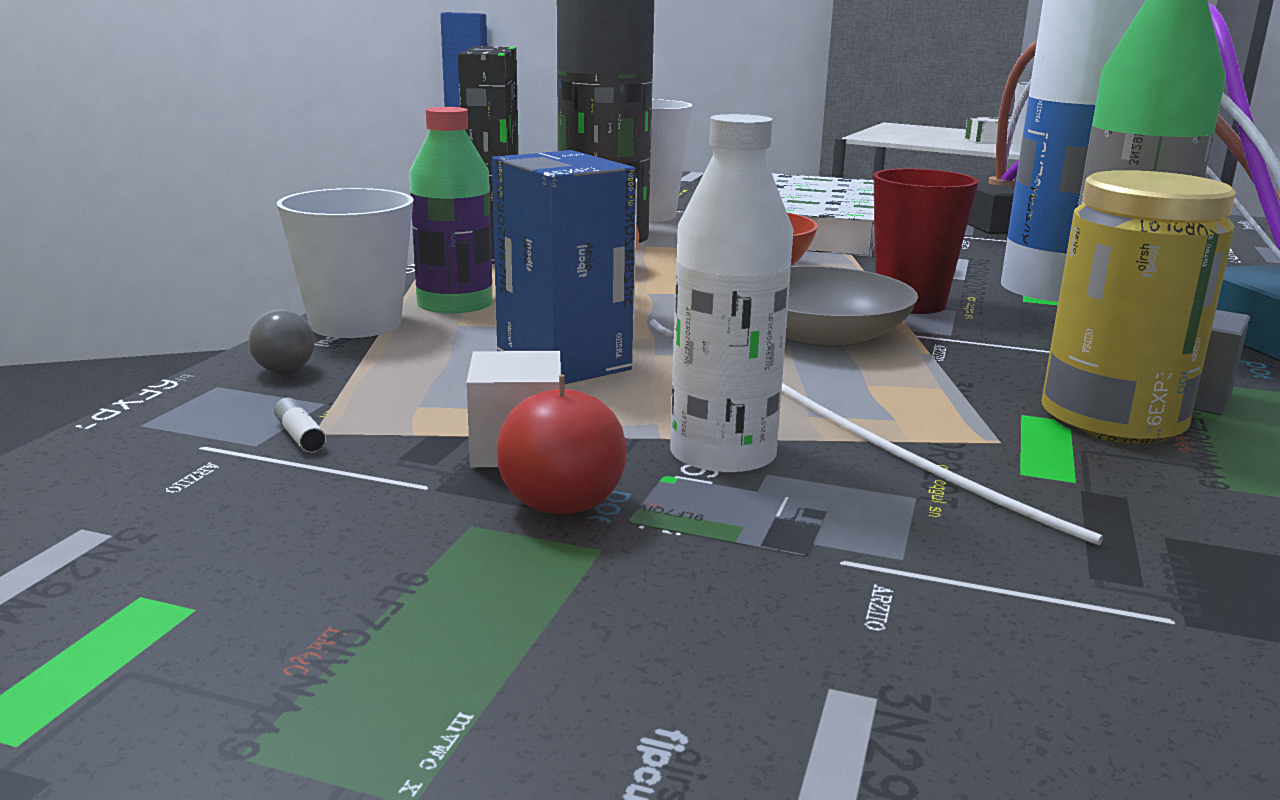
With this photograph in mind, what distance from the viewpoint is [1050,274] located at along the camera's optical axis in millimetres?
872

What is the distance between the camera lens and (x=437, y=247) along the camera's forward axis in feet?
2.602

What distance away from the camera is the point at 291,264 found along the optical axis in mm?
3253

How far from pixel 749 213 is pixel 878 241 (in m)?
0.341

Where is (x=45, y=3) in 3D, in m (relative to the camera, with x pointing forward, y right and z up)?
(2.829, -1.553, 1.036)

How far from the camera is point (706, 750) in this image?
36.5 cm

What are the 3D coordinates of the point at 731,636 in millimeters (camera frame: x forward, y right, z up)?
(428, 36, -93)

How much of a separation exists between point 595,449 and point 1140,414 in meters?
0.317

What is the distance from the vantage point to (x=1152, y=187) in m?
0.576

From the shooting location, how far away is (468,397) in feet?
1.806

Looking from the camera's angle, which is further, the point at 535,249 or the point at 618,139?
the point at 618,139

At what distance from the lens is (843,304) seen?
2.692 ft

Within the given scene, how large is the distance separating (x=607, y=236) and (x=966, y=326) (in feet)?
1.006

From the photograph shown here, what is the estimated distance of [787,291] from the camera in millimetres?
549

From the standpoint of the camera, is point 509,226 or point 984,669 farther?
point 509,226

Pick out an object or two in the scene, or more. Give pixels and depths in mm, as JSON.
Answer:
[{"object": "cup", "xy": [349, 257], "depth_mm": 724}]

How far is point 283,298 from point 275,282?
0.054 m

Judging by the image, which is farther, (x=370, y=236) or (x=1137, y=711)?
(x=370, y=236)
